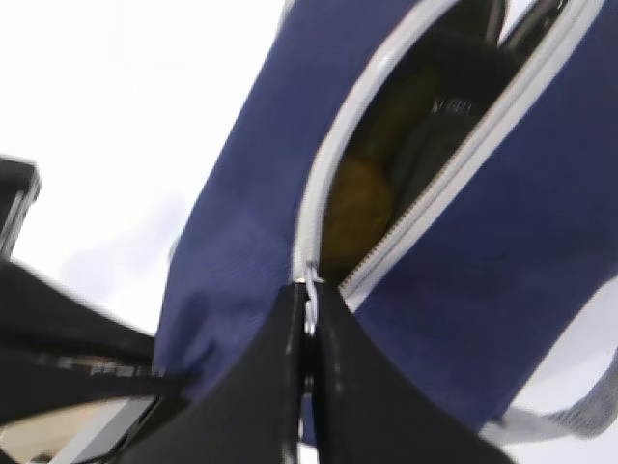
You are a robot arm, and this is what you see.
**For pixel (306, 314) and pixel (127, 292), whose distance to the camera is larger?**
pixel (127, 292)

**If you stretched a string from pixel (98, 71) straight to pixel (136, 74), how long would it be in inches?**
1.5 in

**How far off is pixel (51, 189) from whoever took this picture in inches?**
16.5 in

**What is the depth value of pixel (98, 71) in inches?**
16.5 in

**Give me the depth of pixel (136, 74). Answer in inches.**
16.2 in

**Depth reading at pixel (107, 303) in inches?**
15.9 in

